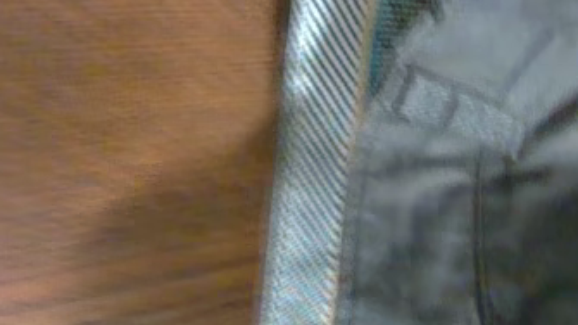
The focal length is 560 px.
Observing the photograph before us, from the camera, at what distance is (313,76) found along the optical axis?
0.14 m

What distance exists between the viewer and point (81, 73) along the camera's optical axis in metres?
0.14

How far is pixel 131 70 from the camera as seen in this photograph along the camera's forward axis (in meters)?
0.14

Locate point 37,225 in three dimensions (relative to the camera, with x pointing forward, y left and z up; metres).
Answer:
(0.139, 0.057, -0.015)

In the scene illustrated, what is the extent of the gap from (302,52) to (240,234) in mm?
48

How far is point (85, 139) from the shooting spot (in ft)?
0.46

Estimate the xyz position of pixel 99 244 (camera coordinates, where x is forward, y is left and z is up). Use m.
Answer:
(0.142, 0.045, -0.020)

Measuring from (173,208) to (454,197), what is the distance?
72 millimetres

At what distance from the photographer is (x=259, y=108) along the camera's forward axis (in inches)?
5.81

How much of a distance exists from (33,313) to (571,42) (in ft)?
0.50

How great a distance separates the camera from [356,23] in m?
0.14

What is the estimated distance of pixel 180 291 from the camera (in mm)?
147

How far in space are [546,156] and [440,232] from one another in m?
0.04

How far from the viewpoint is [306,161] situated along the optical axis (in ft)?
0.46

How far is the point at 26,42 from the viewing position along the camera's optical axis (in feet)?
0.45

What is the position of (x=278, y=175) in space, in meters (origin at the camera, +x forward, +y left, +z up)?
(0.142, 0.002, -0.004)

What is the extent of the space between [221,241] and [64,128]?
0.144 feet
